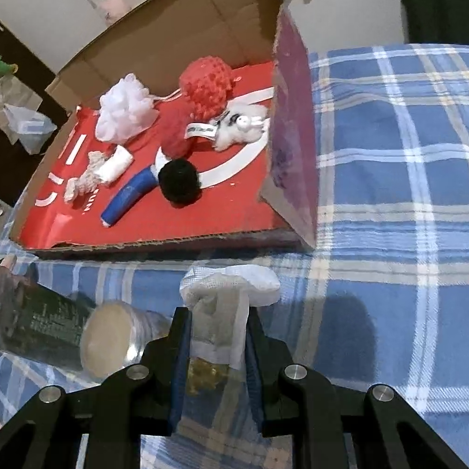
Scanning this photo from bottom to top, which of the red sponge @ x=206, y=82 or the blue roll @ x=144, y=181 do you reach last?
the red sponge
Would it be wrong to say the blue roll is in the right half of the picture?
yes
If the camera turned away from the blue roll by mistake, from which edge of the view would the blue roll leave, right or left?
left
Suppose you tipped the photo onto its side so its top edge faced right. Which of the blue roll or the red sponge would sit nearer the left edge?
the blue roll
